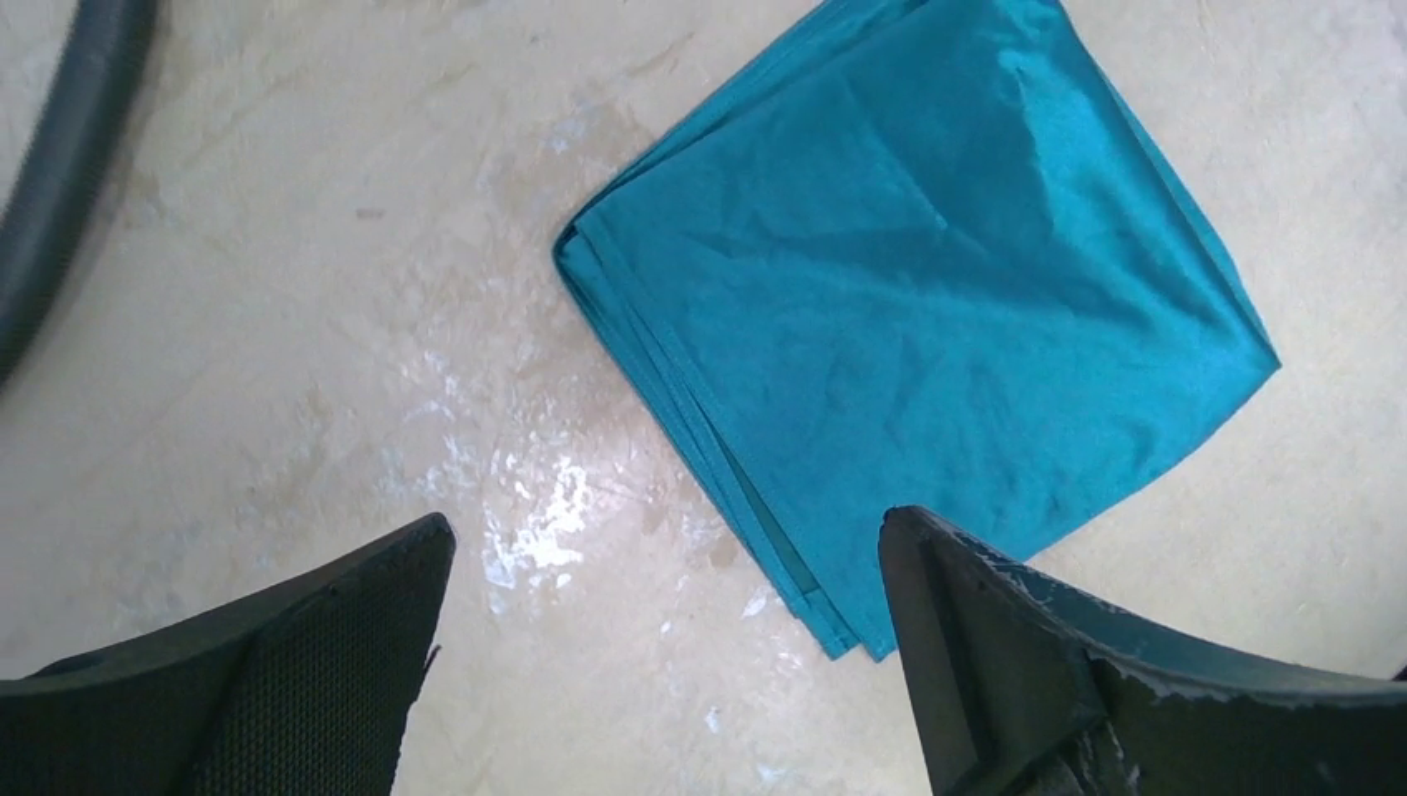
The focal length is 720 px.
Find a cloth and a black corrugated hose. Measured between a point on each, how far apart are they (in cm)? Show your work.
Cloth: pixel (901, 277), depth ≈ 32.2 cm
Black corrugated hose: pixel (75, 140), depth ≈ 28.3 cm
Offset across the image ≈ 34.4 cm
Depth offset = 32.2 − 28.3 = 3.9 cm
Total distance = √(offset across the image² + depth offset²) = √(34.4² + 3.9²) = 34.6 cm
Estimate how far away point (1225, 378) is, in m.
0.33
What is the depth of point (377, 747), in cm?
11.4
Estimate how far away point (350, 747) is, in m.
0.11
